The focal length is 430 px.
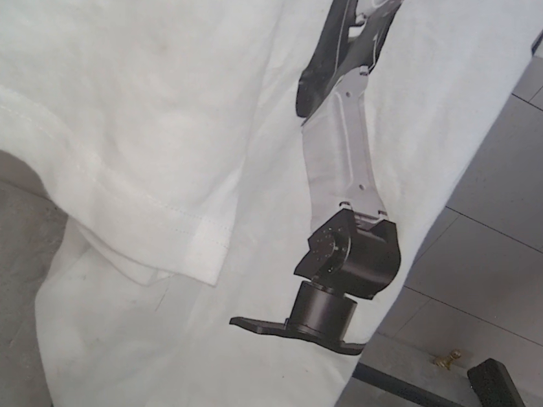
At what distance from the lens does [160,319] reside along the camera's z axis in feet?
0.84

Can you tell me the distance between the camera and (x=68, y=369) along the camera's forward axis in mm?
241

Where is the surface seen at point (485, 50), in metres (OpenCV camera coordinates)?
(0.104, -0.071, 0.248)

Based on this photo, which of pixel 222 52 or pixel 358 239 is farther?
pixel 358 239

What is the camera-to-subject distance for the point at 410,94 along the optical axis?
0.838ft

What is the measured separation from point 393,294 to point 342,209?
0.06m

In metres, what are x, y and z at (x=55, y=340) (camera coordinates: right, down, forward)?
(-0.127, 0.076, 0.232)

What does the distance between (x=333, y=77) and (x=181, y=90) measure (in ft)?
0.36

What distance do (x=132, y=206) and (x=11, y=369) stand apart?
0.956 feet

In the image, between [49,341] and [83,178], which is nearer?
[83,178]

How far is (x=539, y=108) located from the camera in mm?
524

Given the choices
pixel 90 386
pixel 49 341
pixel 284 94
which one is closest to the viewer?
pixel 284 94

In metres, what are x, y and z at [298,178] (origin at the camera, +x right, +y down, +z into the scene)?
(0.013, -0.013, 0.266)

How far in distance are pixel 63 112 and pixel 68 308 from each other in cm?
14.0

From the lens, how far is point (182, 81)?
4.82 inches

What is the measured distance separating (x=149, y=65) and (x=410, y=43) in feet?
0.53

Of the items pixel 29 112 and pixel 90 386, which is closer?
pixel 29 112

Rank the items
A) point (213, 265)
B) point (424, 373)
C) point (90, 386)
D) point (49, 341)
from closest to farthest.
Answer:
1. point (213, 265)
2. point (49, 341)
3. point (90, 386)
4. point (424, 373)

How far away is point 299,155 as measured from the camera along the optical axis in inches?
10.00

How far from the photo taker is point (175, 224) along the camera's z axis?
14.1 cm

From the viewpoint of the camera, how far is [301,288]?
0.32m

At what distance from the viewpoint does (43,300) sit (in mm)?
225

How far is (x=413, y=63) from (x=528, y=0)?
55 mm
